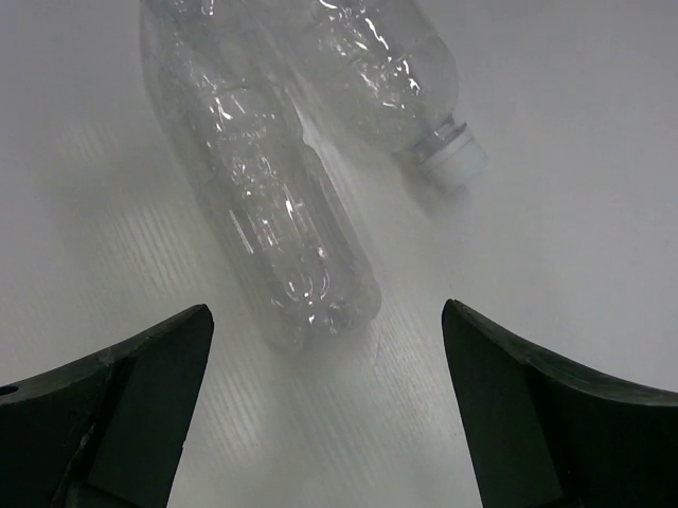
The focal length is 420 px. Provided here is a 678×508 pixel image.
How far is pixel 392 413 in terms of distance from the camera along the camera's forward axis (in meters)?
0.245

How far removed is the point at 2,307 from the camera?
0.735ft

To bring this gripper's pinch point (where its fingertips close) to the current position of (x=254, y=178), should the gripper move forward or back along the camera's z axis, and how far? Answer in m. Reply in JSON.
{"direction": "forward", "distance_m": 0.036}

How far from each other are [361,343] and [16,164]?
21.4cm

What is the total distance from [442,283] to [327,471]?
0.422 feet

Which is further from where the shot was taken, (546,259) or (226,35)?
(546,259)

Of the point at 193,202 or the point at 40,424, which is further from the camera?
the point at 193,202

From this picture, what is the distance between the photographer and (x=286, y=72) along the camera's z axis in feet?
0.747

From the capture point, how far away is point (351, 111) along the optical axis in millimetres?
212

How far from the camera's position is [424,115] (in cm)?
20.0

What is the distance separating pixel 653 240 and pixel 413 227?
0.156 meters

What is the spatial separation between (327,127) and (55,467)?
20.6 centimetres

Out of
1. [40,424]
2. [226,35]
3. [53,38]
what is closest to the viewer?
[40,424]

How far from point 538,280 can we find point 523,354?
0.180 metres

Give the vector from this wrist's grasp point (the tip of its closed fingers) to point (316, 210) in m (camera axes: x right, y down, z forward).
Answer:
(-0.007, -0.043, 0.060)

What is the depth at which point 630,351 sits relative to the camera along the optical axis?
0.261m

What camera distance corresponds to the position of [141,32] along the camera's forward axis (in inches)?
9.04

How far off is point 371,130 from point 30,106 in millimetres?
185

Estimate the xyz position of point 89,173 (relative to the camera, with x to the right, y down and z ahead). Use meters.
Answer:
(-0.138, -0.046, 0.228)

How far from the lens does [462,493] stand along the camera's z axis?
0.820 feet

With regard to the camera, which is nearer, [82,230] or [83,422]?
[83,422]

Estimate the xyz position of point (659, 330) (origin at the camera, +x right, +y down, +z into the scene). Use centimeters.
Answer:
(20.2, 4.7, 26.3)

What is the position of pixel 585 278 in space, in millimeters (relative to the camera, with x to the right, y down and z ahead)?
(151, 14, 257)

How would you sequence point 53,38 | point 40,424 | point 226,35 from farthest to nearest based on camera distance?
point 53,38 → point 226,35 → point 40,424

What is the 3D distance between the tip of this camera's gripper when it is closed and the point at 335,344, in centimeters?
9.8

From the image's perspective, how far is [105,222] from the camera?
229 millimetres

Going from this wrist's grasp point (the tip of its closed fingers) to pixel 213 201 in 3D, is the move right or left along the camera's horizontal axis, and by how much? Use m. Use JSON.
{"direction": "left", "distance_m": 0.052}
